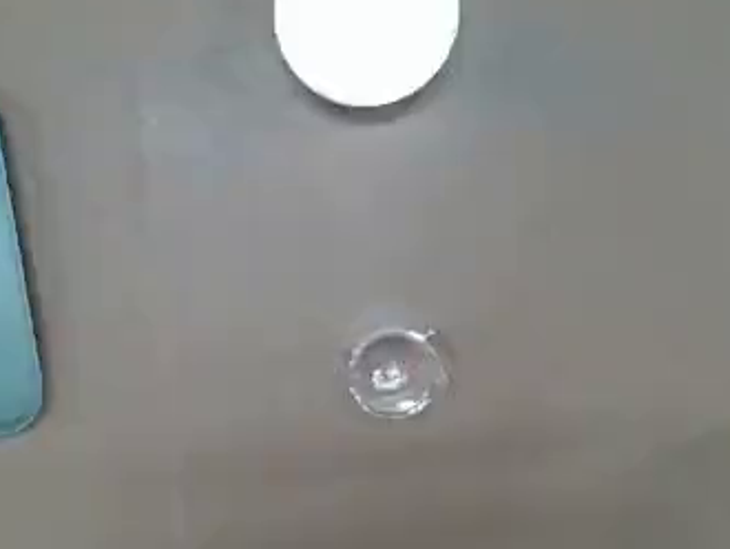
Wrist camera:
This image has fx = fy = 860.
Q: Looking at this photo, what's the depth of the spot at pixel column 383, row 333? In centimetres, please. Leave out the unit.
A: 62.2
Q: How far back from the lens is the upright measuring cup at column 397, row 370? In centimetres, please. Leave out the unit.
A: 62.3
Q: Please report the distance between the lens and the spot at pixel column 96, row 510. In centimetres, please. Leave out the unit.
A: 61.1
